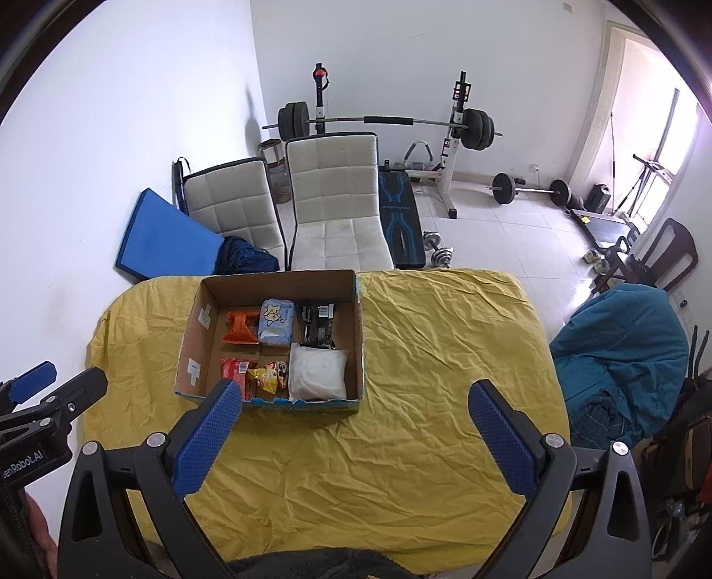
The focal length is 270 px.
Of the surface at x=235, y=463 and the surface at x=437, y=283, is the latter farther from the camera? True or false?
true

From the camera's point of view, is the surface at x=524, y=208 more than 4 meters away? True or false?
false

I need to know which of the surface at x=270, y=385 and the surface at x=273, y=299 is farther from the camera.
surface at x=273, y=299

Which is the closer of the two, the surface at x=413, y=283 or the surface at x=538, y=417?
surface at x=538, y=417

